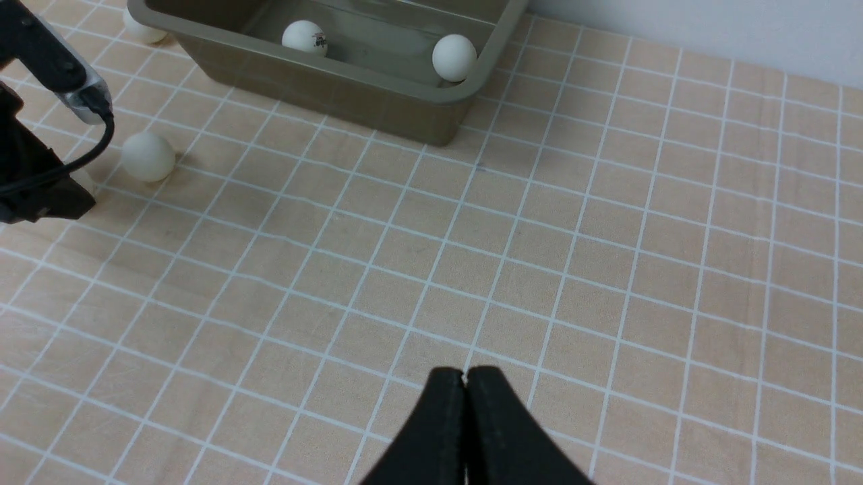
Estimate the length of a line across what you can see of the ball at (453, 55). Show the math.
True span: about 3.9 cm
Endpoints: (441, 77), (464, 37)
Apparent span = sqrt((464 - 441)^2 + (77 - 37)^2) = 46 px
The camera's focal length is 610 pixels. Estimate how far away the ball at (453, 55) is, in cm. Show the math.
Distance from the camera = focal length * true span / apparent span = 610 * 3.9 / 46 = 51.7 cm
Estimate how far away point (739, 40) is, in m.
0.563
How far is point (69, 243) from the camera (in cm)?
47.9
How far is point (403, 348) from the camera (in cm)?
43.0
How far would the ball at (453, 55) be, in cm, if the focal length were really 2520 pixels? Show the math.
Distance from the camera = focal length * true span / apparent span = 2520 * 3.9 / 46 = 213.7 cm
